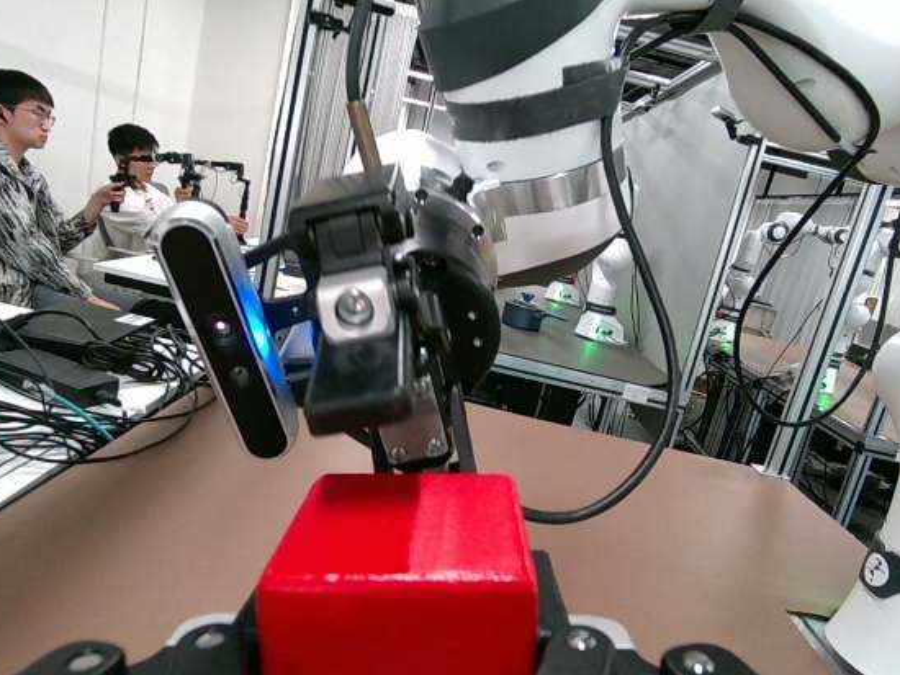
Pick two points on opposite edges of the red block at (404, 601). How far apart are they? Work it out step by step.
Real span ≈ 5.0 cm
Endpoints: (257, 601), (535, 601)
Apparent span = 535 - 257 = 278 px
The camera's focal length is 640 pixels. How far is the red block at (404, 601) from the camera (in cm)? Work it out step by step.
Distance from the camera = focal length · real span / apparent span = 640 · 5.0 / 278 = 11.5 cm
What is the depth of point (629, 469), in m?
1.231
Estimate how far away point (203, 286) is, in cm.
20.2
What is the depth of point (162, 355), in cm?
114.9
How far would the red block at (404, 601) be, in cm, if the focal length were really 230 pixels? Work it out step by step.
Distance from the camera = focal length · real span / apparent span = 230 · 5.0 / 278 = 4.1 cm
